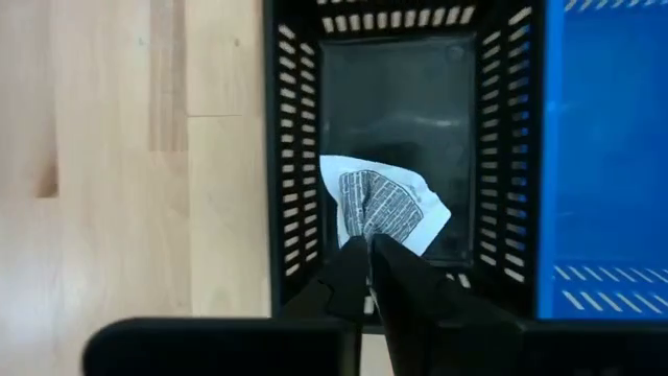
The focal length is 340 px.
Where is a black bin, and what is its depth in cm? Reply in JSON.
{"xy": [404, 88], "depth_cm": 18.2}
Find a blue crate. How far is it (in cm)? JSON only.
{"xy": [603, 197], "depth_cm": 17.1}
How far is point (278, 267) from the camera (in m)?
0.14
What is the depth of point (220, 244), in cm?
20.4
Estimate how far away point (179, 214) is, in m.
0.21
